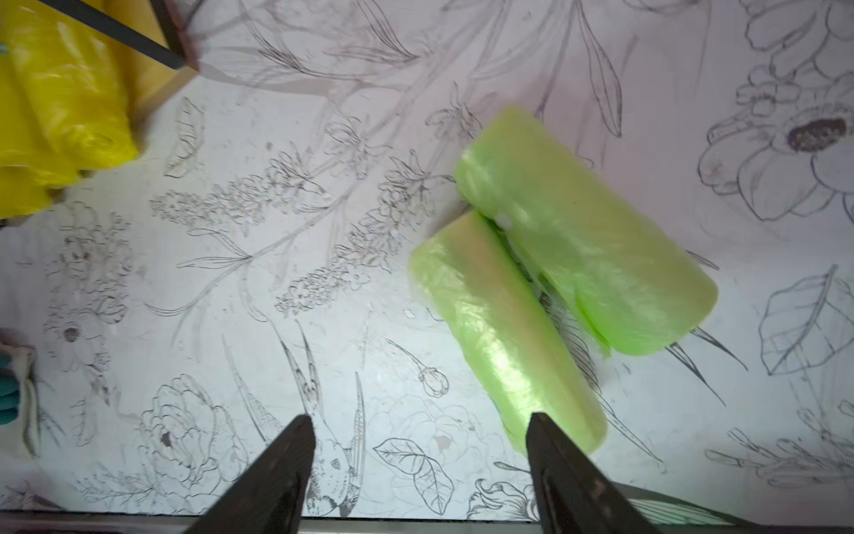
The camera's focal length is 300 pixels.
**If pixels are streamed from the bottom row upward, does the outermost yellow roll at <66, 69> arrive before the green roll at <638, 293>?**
no

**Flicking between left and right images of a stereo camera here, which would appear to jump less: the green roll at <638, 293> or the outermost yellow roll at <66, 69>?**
the outermost yellow roll

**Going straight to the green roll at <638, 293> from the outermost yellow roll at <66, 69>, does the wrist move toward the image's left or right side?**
right

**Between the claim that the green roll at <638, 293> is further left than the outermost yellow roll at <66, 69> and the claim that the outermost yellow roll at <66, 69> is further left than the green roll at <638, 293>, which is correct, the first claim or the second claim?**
the second claim

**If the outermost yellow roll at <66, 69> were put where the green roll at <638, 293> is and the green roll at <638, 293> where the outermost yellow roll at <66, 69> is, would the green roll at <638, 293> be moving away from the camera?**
yes

